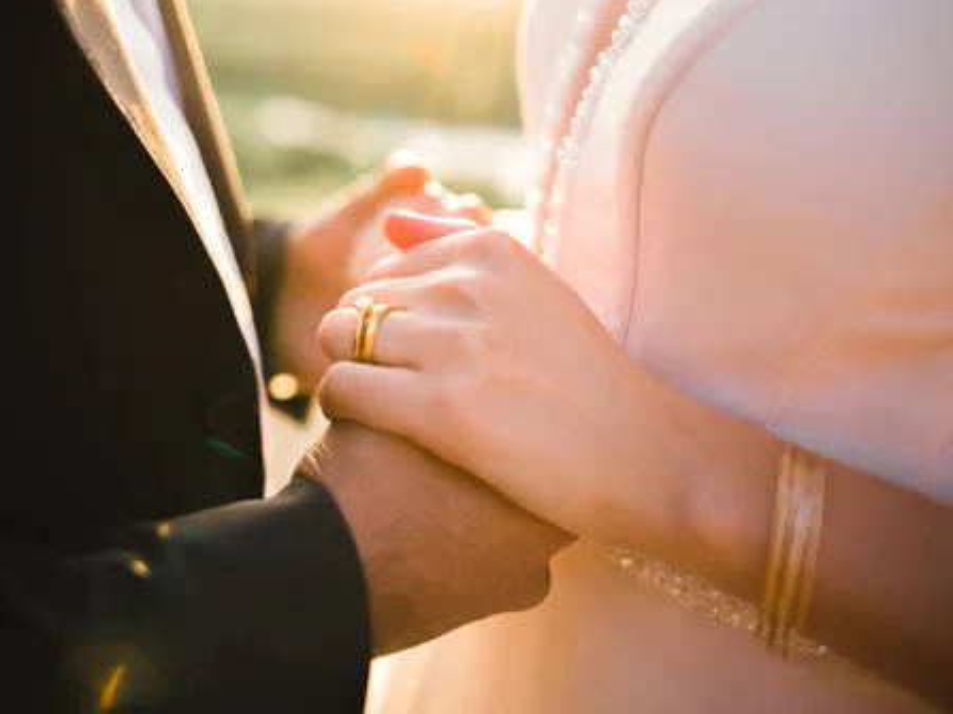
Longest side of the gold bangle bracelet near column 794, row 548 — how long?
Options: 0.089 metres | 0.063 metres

0.063 metres

